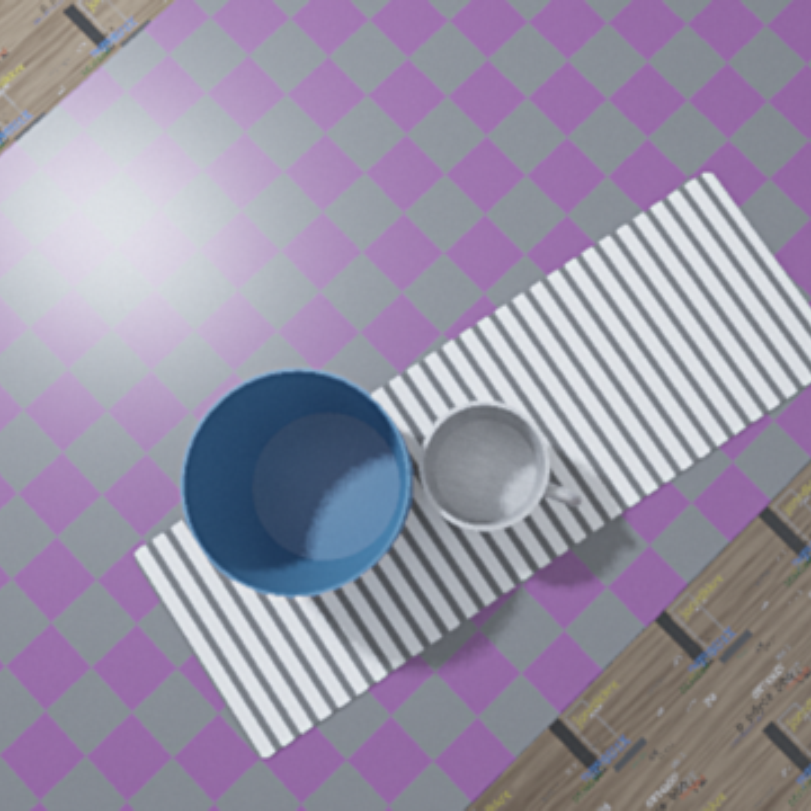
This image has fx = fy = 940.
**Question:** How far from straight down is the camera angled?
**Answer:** roughly 8 degrees

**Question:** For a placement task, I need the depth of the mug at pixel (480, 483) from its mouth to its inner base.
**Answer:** roughly 0.09 meters

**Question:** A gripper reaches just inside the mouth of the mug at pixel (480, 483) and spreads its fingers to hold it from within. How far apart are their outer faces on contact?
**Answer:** roughly 0.09 meters

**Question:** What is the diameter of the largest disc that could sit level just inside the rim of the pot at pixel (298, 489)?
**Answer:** roughly 0.16 meters

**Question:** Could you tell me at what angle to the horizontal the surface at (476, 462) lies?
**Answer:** roughly 0 degrees

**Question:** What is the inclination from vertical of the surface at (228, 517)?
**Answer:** roughly 10 degrees

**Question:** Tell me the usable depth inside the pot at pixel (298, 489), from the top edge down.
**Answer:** roughly 0.12 meters

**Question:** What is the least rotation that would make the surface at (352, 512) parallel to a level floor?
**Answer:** roughly 0 degrees

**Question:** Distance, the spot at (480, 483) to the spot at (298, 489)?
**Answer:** roughly 0.15 meters

